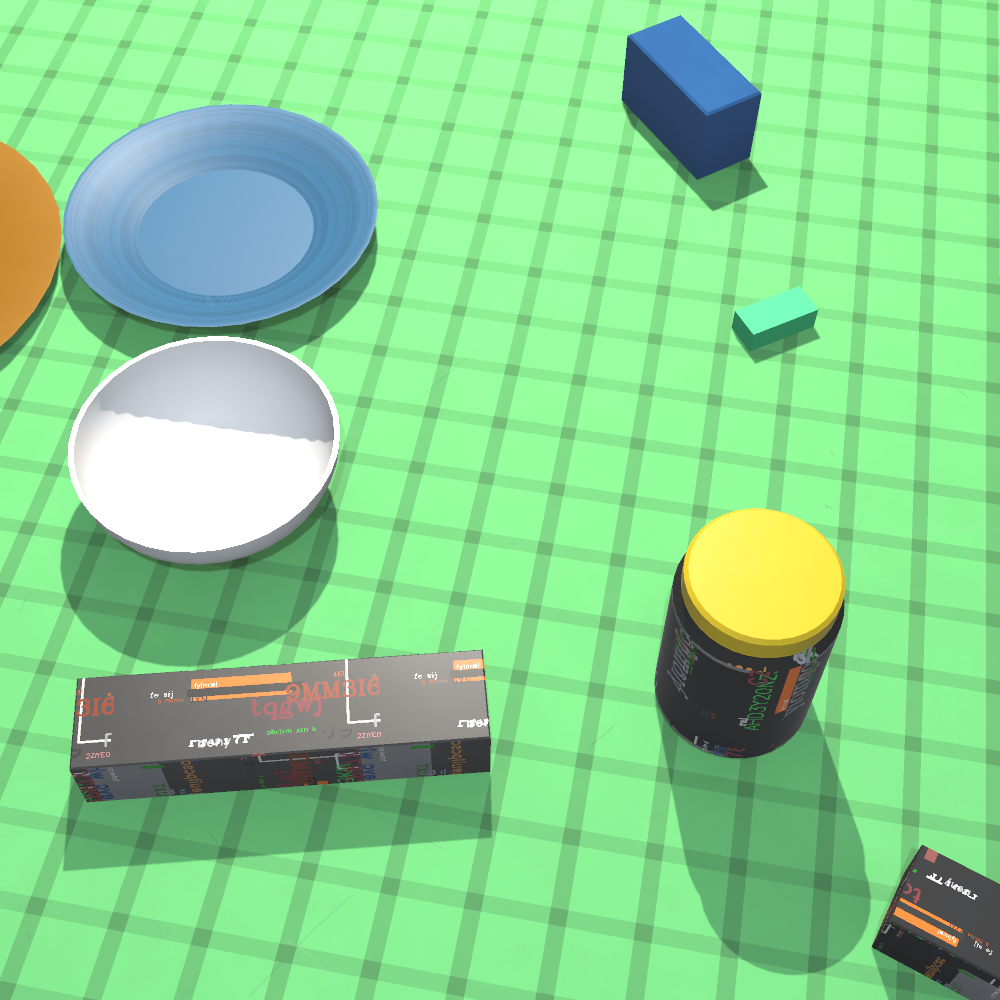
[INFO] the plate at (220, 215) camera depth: 944 mm
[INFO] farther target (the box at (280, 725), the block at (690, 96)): The block
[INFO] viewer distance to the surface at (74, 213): 921 mm
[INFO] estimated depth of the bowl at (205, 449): 839 mm
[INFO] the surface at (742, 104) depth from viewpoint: 936 mm
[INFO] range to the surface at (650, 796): 726 mm
